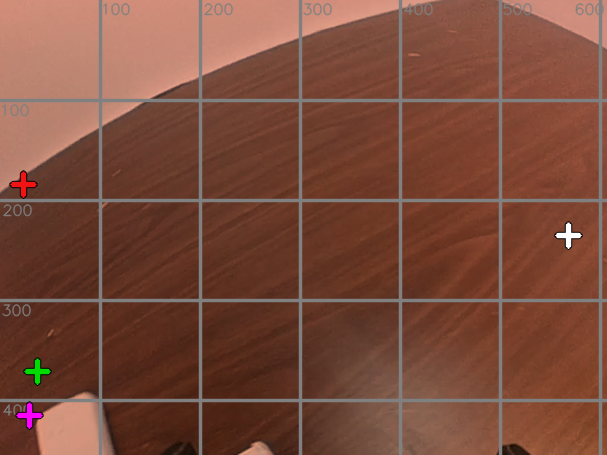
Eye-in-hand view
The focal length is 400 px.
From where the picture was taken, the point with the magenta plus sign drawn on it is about 9.3 inches away.
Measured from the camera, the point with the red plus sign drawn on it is 17.6 inches away.
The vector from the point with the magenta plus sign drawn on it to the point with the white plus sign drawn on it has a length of 17.5 inches.
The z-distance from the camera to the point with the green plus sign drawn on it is 10.3 inches.
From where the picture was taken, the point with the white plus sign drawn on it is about 10.5 inches away.
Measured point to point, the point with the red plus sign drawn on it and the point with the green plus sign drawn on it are 11.7 inches apart.
